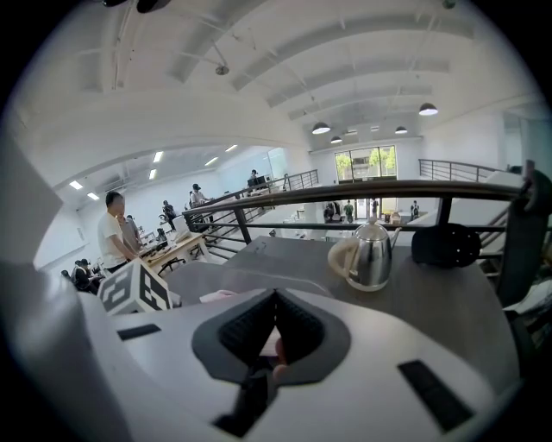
Q: Find the real distance, not the image one, between the kettle at (370, 255) and the point at (188, 224). Give it in metres. Roughly is fine.
A: Roughly 2.3 m.
Q: For the kettle at (370, 255) and the point at (184, 129), whose distance to the camera is larger?
A: The point at (184, 129) is further away.
Q: Is the point at (167, 260) farther from the camera than the point at (262, 159)? Write 1 for yes and 0 for no.
A: 0
Q: Depth estimate for the point at (341, 220), please. Give it in metres. Roughly is fine.
A: Around 7.3 m.
